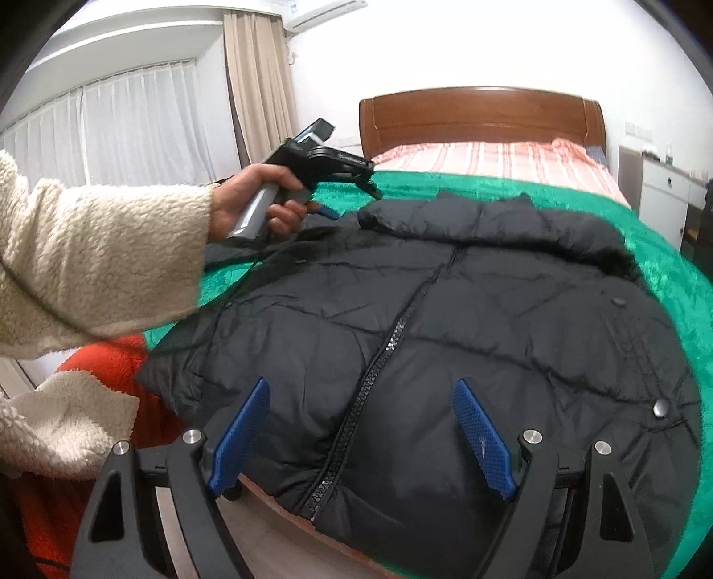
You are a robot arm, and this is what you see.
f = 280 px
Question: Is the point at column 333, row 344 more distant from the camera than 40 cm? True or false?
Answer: False.

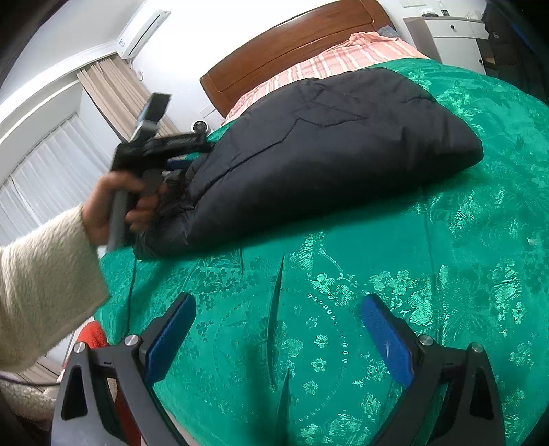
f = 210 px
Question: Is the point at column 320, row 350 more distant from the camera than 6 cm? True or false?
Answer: True.

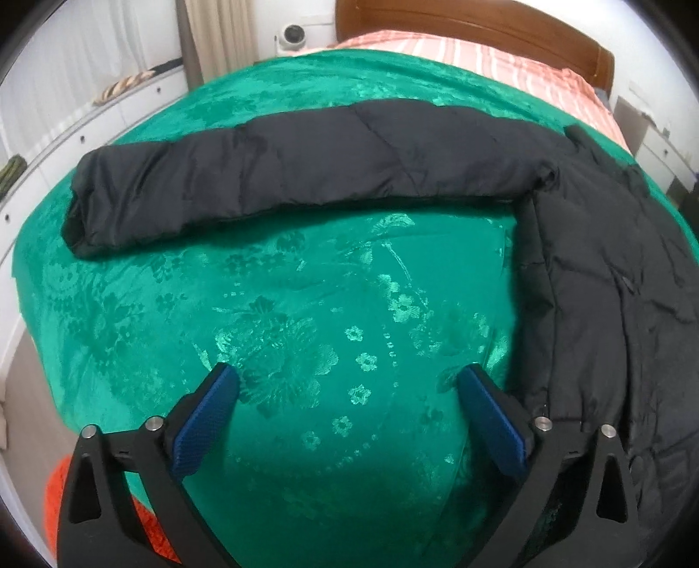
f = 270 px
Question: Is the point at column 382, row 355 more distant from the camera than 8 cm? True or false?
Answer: True.

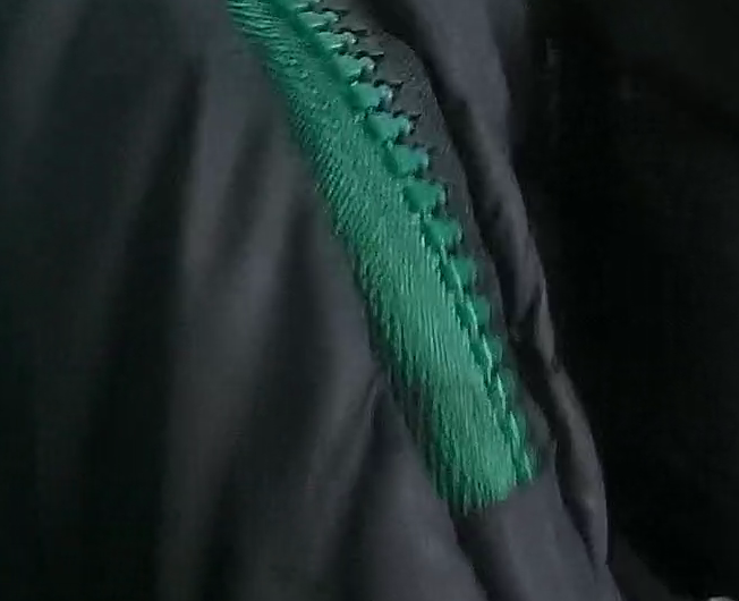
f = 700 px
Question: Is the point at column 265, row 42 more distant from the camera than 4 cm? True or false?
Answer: True.

